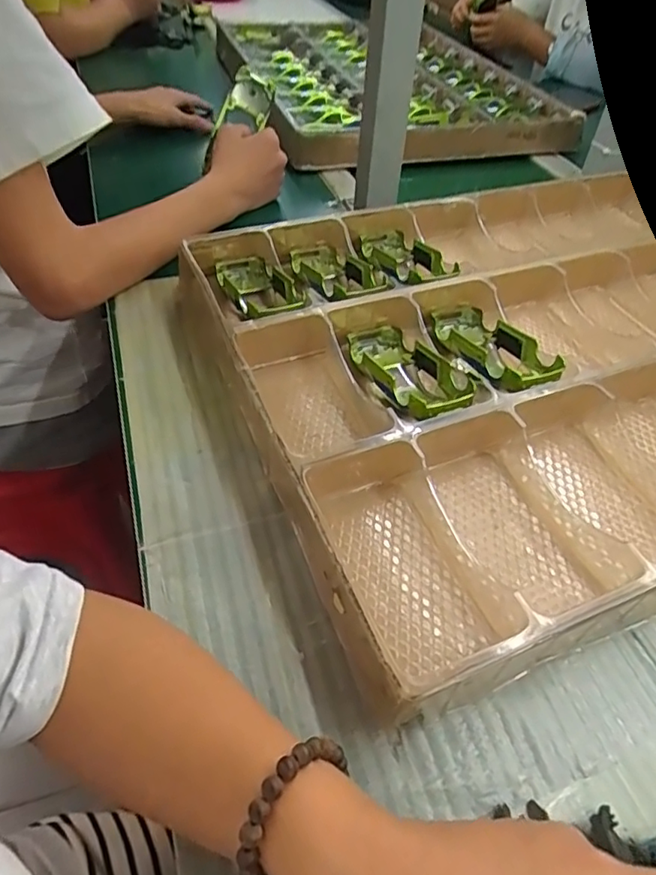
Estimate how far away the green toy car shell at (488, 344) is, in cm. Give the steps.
Edges: (439, 312), (545, 383)
Real span ≈ 10.9 cm
Span in the image = √((545 - 439)² + (383 - 312)²) = 128 px
Focal length ≈ 560 px
Depth = focal length · real span / span in the image = 560 · 10.9 / 128 = 47.7 cm
